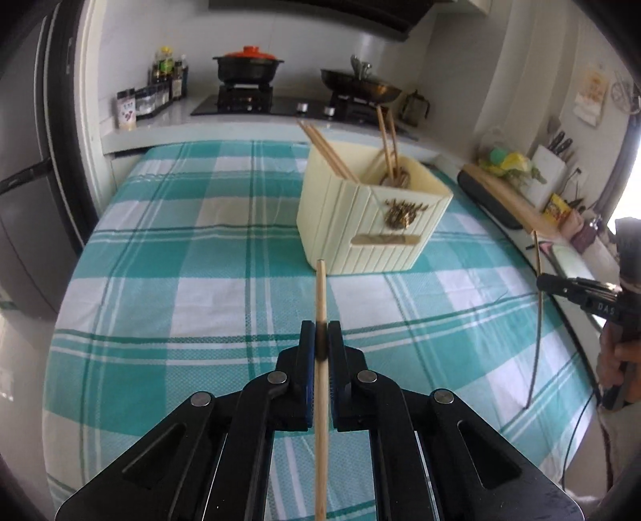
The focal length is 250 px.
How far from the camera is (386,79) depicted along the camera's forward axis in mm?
955

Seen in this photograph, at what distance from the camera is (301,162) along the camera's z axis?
51.8 centimetres

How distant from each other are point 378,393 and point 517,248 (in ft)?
2.133

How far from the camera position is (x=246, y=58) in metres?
0.539

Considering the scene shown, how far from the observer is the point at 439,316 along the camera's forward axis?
29.0 cm

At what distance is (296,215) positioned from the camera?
373mm

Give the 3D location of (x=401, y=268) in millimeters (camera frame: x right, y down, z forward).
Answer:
(114, 4, 327)

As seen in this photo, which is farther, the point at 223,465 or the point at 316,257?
the point at 316,257

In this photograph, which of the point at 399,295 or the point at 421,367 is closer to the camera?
the point at 421,367

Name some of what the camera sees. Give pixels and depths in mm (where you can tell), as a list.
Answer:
- teal-and-white checked tablecloth (200, 249): 286 mm
- orange lid (250, 54)

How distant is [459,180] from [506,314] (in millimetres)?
475

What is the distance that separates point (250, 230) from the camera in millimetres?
331

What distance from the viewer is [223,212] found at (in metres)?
0.348

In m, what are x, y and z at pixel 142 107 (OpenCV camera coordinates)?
(-0.508, -0.454, 0.466)

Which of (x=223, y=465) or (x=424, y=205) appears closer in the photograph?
(x=223, y=465)

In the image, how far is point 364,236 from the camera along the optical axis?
0.267m

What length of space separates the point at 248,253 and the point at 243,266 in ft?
0.078

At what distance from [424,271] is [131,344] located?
0.382m
